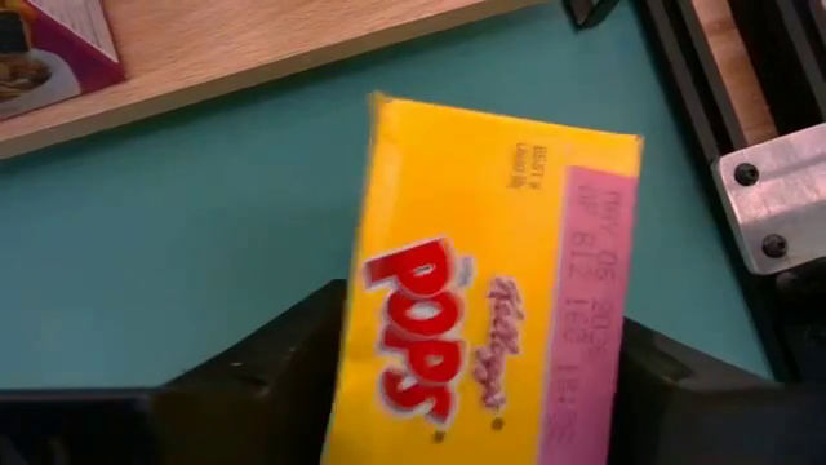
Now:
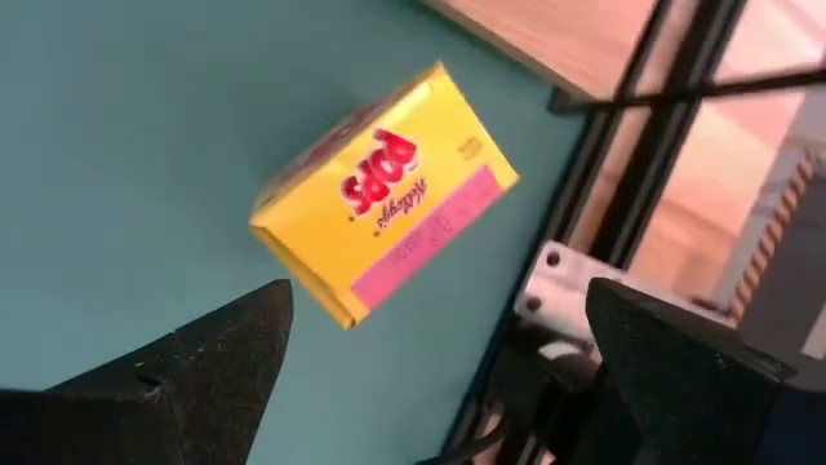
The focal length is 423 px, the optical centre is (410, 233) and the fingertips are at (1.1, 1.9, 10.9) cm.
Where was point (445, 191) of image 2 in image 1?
[549, 260]
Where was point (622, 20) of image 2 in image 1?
out of view
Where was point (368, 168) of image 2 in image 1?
[399, 339]
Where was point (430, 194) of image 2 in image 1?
[528, 285]
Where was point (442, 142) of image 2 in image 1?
[478, 196]
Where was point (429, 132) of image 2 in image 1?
[446, 199]
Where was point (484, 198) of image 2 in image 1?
[616, 214]
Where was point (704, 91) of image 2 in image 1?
out of view
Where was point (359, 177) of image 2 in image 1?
[397, 364]
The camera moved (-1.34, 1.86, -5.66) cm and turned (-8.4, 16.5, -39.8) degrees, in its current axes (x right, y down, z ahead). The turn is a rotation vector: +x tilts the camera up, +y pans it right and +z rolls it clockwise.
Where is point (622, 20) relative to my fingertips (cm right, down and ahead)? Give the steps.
Same point in image 1: out of view, so can't triangulate
Depth: about 22.2 cm
Right of the camera: about 11.3 cm
Down from the camera: about -11.3 cm
From the fingertips = (right, down, depth) - fingertips = (11.3, -11.3, 22.2) - (1.1, 1.9, 10.9) = (10.2, -13.2, 11.3) cm
Is that point where the fingertips would close? no
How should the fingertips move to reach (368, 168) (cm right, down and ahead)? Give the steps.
Same point in image 1: (399, 339)
Lens distortion: small
Corrected for the turn = (399, 339) rotated by (8.4, -16.5, 39.8) degrees = (235, 209)
Disparity in x = 235 - 368 = -133 px
Pixels from centre = 235 - 410 = -175 px
Depth = (focal length * move right - pixels from centre * move ahead) / disparity = (423 * (-1.34) - (-175) * (-5.66)) / (-133) = (-566.82 - 990.5) / (-133) = -1557.32 / (-133) = 11.7 cm
Right of the camera = (x - centre x) * depth / focal length = (368 - 410) * 11.7 / 423 = -1.2 cm
Down from the camera = (y - centre y) * depth / focal length = (168 - 233) * 11.7 / 423 = -1.8 cm
From the fingertips = (right, down, depth) - fingertips = (-1.2, -1.8, 11.7) - (1.1, 1.9, 10.9) = (-2.3, -3.7, 0.8) cm
Is that point where the fingertips would close? no
